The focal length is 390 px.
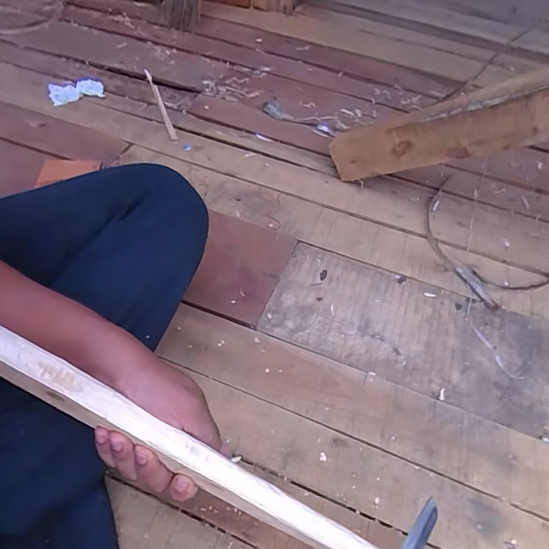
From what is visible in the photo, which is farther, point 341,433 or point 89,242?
point 341,433

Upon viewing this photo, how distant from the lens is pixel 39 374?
0.873 feet

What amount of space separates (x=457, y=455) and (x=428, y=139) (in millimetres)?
486

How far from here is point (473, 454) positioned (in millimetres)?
483

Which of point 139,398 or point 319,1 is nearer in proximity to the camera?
point 139,398

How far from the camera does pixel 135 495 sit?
43.6 cm

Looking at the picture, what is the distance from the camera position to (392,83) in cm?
112.0

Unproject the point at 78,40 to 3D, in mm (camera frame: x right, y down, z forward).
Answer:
(-573, -684, 1146)

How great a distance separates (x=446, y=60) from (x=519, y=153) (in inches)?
21.79

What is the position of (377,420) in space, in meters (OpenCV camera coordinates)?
(0.133, 0.187, 0.503)

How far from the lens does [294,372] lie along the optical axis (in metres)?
0.538

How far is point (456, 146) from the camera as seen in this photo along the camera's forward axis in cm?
64.8

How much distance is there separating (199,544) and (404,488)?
23.6cm

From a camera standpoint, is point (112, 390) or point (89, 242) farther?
point (89, 242)

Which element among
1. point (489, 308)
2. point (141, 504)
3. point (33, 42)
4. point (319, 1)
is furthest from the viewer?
point (319, 1)

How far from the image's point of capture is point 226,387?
20.34 inches

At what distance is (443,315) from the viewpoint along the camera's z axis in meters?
0.624

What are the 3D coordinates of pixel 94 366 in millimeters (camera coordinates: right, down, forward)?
(-135, 69, 293)

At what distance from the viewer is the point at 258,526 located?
421 millimetres

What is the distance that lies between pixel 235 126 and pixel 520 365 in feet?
2.401

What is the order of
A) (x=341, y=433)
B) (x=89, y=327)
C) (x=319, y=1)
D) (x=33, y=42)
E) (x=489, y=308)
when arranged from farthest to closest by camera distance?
(x=319, y=1), (x=33, y=42), (x=489, y=308), (x=341, y=433), (x=89, y=327)

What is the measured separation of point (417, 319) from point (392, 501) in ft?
0.879

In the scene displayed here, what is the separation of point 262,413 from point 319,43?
3.886ft
